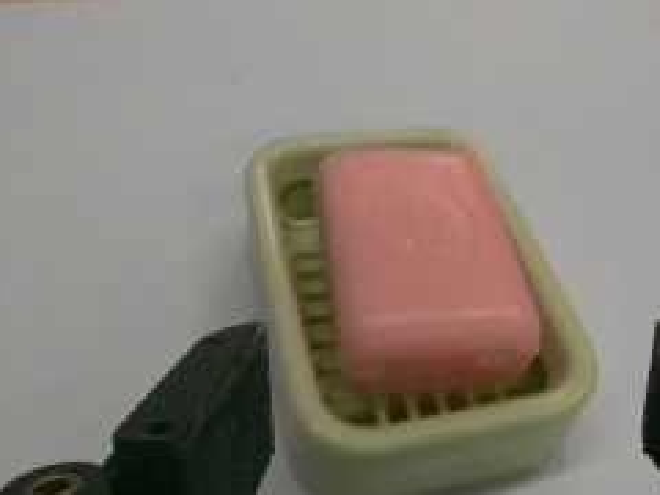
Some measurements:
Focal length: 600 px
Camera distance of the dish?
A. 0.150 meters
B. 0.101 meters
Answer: A.
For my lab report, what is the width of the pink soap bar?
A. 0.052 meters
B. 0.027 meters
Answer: A.
